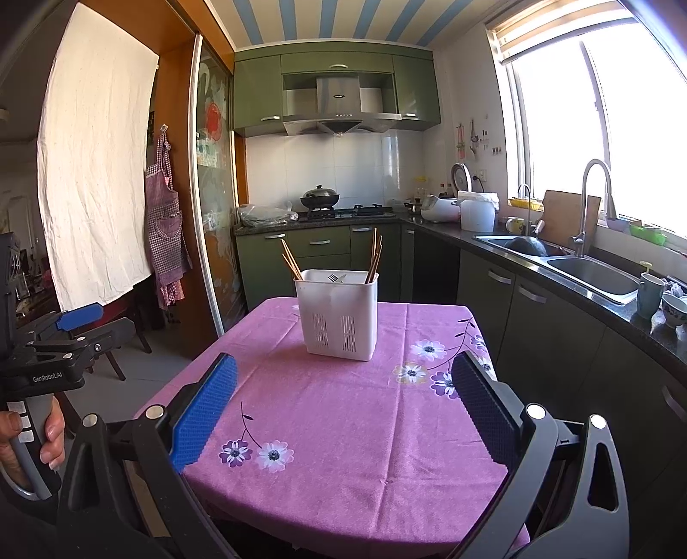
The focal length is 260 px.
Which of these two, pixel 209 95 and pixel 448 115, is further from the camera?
pixel 448 115

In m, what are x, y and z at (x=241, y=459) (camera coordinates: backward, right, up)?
(-0.277, -0.132, -0.234)

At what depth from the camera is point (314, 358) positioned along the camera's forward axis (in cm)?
50.1

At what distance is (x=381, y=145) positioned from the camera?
7.464 feet

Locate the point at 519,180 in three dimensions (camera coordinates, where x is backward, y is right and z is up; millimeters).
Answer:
(-1354, 1170, 675)

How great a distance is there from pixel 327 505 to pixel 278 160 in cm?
249.4

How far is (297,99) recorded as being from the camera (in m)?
2.02

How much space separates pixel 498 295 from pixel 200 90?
193.4 centimetres

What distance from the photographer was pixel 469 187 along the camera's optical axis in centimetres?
150.8

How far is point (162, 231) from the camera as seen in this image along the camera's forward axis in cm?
119.6

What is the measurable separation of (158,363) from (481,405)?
2.13 meters

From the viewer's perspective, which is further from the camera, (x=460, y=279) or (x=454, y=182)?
(x=454, y=182)

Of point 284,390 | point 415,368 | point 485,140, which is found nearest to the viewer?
point 284,390

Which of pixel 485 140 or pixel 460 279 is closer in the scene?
pixel 460 279

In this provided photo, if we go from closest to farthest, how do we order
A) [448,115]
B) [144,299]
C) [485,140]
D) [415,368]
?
1. [415,368]
2. [485,140]
3. [448,115]
4. [144,299]

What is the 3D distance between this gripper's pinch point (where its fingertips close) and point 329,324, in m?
0.35

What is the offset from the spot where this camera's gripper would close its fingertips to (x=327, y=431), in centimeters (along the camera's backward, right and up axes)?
(-20.1, -2.0, -17.1)

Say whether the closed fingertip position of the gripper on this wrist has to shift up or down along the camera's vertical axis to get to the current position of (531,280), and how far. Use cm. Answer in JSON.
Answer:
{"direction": "up", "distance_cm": 4.8}

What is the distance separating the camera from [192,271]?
138.1cm

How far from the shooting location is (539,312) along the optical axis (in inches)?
25.22

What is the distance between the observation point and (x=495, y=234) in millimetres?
1186

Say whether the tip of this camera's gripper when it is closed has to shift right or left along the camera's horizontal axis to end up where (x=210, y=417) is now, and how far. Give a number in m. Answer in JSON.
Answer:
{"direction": "left", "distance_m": 0.053}

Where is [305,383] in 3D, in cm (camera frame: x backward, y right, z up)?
(-43.2, -6.2, -17.2)

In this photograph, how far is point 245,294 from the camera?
205.3cm

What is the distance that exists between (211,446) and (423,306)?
58.6cm

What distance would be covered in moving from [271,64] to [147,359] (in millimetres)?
2564

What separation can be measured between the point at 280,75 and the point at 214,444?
2348mm
